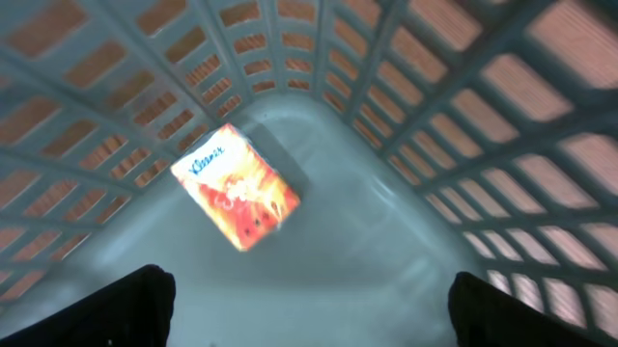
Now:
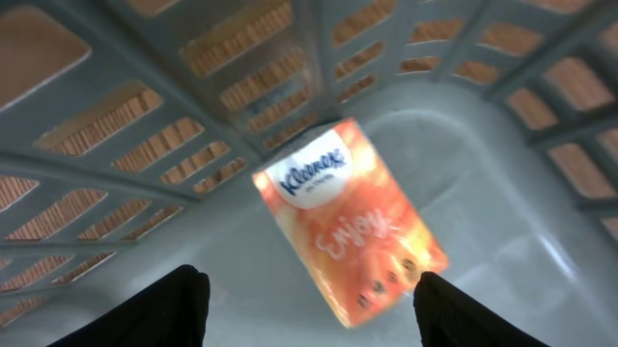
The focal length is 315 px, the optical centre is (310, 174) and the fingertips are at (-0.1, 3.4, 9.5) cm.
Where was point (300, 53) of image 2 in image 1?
[171, 92]
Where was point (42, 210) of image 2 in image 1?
[40, 195]
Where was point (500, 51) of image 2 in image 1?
[301, 72]
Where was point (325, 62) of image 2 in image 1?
[192, 94]
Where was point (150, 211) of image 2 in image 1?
[107, 198]
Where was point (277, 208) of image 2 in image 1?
[188, 185]
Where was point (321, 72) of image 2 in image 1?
[193, 100]
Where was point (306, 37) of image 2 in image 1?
[171, 84]
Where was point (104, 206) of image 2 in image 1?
[77, 193]
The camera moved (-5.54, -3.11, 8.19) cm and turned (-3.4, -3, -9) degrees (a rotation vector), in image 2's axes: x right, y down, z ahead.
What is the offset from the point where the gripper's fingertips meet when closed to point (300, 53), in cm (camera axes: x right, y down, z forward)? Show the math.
Same point in image 1: (171, 92)
Lens distortion: small
Without the rotation = (171, 92) rotated by (3.4, 3, 9) degrees = (204, 54)
Parallax in x = 204 − 300 = -96 px
Pixels from centre = 204 − 310 = -106 px
Depth = (focal length × move right − pixels from centre × move ahead) / parallax = (315 × (-5.54) − (-106) × 8.19) / (-96) = (-1745.1 − (-868.14)) / (-96) = -876.96 / (-96) = 9.1 cm
Right of the camera = (x − centre x) × depth / focal length = (300 − 310) × 9.1 / 315 = -0.3 cm
Down from the camera = (y − centre y) × depth / focal length = (53 − 174) × 9.1 / 315 = -3.5 cm
From the fingertips = (right, down, depth) − fingertips = (-0.3, -3.5, 9.1) − (-0.1, 3.4, 9.5) = (-0.2, -6.9, -0.4) cm
Between the fingers? no
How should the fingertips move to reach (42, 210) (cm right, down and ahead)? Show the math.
Same point in image 1: (40, 195)
Lens distortion: small
Without the rotation = (40, 195) rotated by (3.4, 3, 9) degrees = (68, 136)
Parallax in y = 136 − 210 = -74 px
Pixels from centre = 136 − 174 = -38 px
Depth = (focal length × move down − pixels from centre × move ahead) / parallax = (315 × (-3.11) − (-38) × 8.19) / (-74) = (-979.65 − (-311.22)) / (-74) = -668.43 / (-74) = 9.0 cm
Right of the camera = (x − centre x) × depth / focal length = (42 − 310) × 9.0 / 315 = -7.7 cm
Down from the camera = (y − centre y) × depth / focal length = (210 − 174) × 9.0 / 315 = 1.0 cm
From the fingertips = (right, down, depth) − fingertips = (-7.7, 1.0, 9.0) − (-0.1, 3.4, 9.5) = (-7.6, -2.4, -0.5) cm
Between the fingers? no
